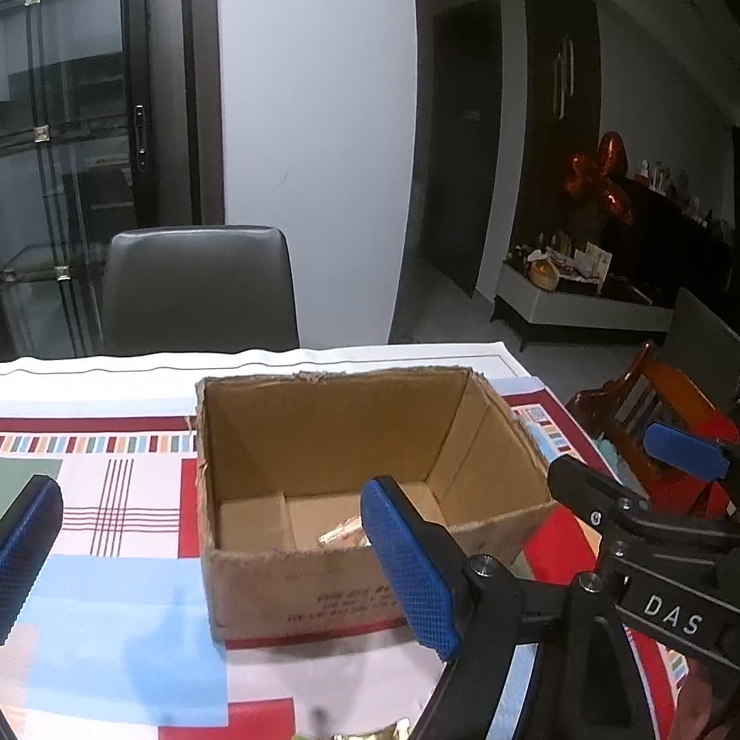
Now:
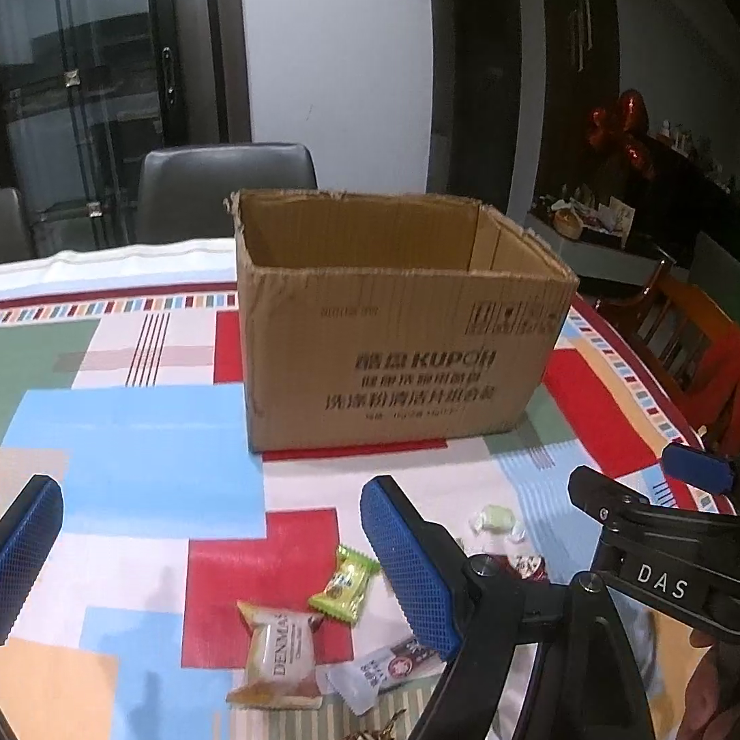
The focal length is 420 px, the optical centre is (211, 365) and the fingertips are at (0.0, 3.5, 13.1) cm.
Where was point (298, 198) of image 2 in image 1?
[271, 383]
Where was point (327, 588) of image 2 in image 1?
out of view
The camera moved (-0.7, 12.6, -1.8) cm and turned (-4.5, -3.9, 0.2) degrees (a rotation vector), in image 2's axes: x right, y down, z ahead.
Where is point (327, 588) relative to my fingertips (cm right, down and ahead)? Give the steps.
Same point in image 1: out of view, so can't triangulate
Depth by eye ≈ 21.0 cm
Right of the camera ≈ 6.7 cm
Down from the camera ≈ 12.7 cm
Offset = (right, down, depth) − fingertips = (6.7, 12.7, 21.0) − (0.0, 3.5, 13.1) = (6.7, 9.2, 7.9) cm
Between the fingers? no
